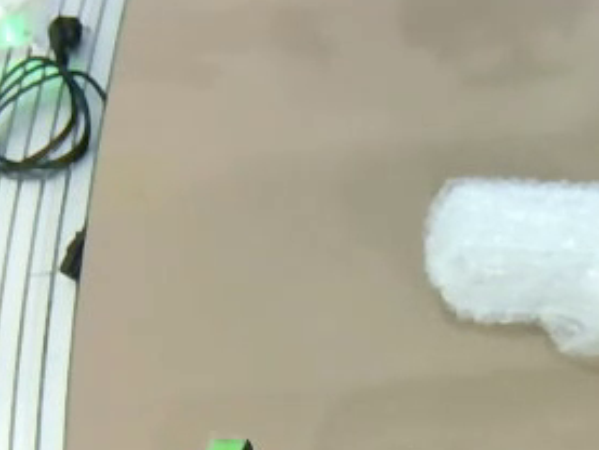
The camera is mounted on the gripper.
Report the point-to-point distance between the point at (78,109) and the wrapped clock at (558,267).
568 millimetres

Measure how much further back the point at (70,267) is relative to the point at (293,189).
155 millimetres

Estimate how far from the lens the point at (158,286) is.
560 millimetres

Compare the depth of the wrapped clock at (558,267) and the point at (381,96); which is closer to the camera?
the wrapped clock at (558,267)

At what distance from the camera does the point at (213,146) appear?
603 millimetres

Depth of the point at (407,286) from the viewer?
516 millimetres

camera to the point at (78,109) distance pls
814 millimetres

